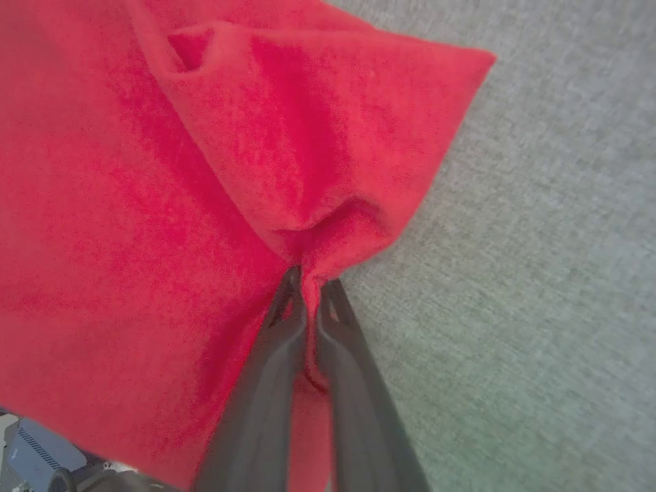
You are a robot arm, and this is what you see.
**does pixel (576, 263) exceed 6 inches in distance from the camera
(yes/no)**
No

**What distance is pixel (432, 236) from the camera at? Use inches. Tell me briefly.**
It's 3.9 inches away.

**Could you estimate how far pixel (521, 273) is from the camera? Use inches. Tell me briefly.**
Maybe 3.7 inches.

**How far are pixel (636, 216) and pixel (432, 236) from each other? Use inches. Tell me briefly.**
They're about 1.9 inches apart.

**Check whether the distance from the camera to pixel (636, 216) exceeds 9 inches. (yes/no)**
No

**distance camera pixel (490, 283)
Use inches. Tell me briefly.**
3.8 inches.

**Roughly how far is pixel (507, 56) from pixel (490, 283) in the actual scene? Use inches. Tell me briefly.**
2.4 inches

